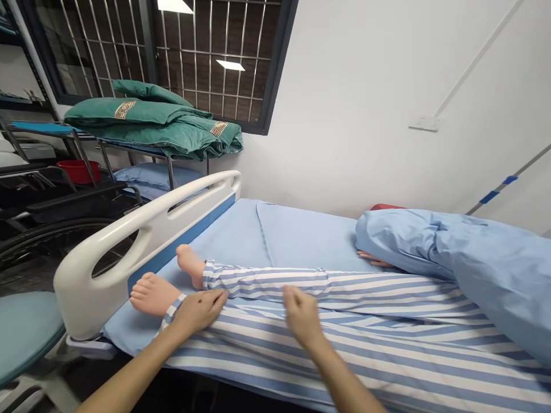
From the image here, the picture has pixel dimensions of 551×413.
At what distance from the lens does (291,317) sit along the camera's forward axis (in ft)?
0.950

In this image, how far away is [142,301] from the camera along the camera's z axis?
0.323 meters

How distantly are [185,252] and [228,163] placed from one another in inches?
48.80

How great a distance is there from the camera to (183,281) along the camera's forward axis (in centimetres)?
51.2

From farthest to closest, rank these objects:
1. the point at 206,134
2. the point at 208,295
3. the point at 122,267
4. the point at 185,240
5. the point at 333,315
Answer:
the point at 206,134 → the point at 185,240 → the point at 333,315 → the point at 122,267 → the point at 208,295

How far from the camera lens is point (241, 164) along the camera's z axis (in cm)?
140.7

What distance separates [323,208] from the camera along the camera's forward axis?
122.6cm

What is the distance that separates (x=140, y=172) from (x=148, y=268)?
1.207 m

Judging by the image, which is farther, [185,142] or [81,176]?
[81,176]

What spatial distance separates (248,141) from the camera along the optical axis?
1329 mm

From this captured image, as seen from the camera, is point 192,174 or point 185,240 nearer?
point 185,240

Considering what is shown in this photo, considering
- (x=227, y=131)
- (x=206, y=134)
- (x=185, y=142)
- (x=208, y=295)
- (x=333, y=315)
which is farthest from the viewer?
(x=227, y=131)

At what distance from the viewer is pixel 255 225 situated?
32.61 inches

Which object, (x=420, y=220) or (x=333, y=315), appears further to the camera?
(x=420, y=220)

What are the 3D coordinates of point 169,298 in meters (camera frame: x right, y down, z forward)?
(-0.220, 0.251, 0.355)

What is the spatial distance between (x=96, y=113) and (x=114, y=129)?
4.17 inches

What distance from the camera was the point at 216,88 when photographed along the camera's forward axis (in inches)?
71.19

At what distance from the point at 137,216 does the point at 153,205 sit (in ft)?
0.170

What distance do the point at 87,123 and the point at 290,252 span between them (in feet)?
4.662

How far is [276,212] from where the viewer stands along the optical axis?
3.261 feet

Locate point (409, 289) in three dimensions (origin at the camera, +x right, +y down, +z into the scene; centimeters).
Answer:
(37.9, 31.4, 53.2)

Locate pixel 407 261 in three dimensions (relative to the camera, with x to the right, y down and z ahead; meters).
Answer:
(0.447, 0.247, 0.635)

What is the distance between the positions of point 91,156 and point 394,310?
7.919 ft
